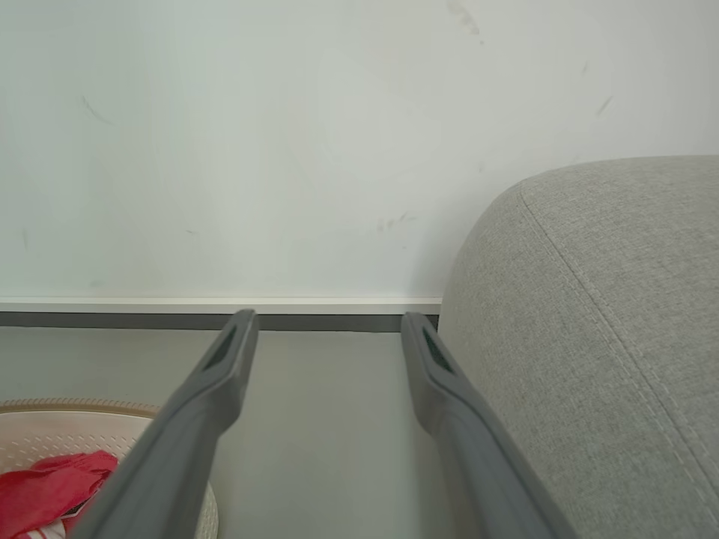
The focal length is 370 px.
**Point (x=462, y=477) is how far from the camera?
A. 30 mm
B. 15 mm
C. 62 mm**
C

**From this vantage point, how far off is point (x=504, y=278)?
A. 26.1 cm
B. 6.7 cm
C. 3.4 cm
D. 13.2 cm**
A

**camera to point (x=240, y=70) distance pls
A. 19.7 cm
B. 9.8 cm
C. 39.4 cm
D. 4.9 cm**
C

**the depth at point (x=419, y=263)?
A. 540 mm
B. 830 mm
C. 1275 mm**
A

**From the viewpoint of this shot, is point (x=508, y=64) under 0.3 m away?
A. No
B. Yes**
A

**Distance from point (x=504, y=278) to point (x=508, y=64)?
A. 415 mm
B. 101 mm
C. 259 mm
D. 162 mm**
C

